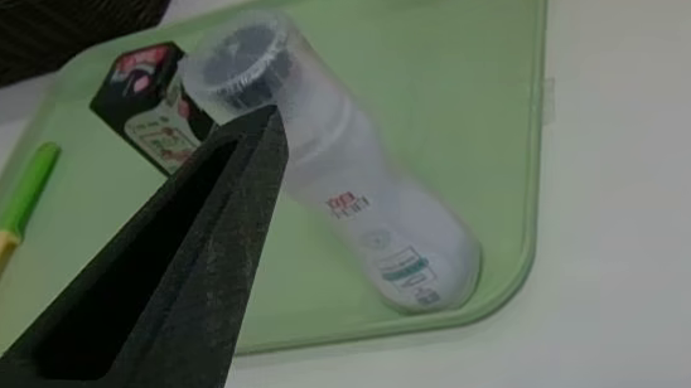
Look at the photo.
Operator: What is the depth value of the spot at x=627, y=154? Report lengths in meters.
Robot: 0.345 meters
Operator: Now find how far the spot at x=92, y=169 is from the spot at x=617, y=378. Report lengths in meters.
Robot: 0.372 meters
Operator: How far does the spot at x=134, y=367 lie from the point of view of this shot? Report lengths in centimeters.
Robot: 8.0 centimeters
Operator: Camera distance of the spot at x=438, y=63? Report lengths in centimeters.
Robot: 44.6 centimeters
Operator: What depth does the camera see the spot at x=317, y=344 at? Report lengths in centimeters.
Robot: 37.5 centimeters
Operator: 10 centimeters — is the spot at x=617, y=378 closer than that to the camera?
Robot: no
